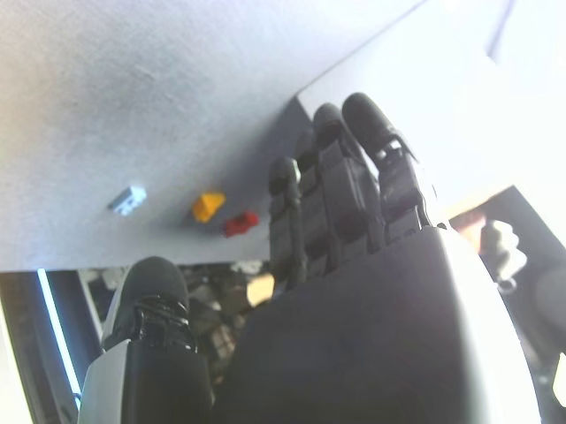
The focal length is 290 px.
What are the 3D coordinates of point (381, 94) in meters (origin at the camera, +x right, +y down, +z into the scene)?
(0.067, -0.112, 0.248)

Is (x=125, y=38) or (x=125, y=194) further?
(x=125, y=194)

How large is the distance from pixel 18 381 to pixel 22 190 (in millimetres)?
395

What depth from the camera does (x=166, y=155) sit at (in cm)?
26.3

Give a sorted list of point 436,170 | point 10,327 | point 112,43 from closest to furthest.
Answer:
point 112,43, point 436,170, point 10,327

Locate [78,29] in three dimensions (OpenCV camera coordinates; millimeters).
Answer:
(-116, -101, 146)

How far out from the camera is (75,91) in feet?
0.569

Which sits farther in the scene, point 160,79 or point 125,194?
point 125,194

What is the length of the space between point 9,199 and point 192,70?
0.577ft

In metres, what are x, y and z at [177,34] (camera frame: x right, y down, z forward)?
(-0.075, -0.115, 0.173)

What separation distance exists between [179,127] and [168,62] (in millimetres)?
62

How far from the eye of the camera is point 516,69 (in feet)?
1.222

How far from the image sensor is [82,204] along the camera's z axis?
10.53 inches

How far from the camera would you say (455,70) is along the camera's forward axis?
23.2 cm

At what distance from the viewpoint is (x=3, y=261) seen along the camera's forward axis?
0.283 metres

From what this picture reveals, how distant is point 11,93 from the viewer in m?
0.156

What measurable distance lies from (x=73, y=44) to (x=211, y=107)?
0.099 metres

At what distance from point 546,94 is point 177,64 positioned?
433 mm

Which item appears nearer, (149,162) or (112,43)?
(112,43)

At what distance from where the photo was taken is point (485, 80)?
8.83 inches

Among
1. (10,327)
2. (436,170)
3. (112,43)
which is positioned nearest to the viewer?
(112,43)

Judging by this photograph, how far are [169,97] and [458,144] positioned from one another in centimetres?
21.9

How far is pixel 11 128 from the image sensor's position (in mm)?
173
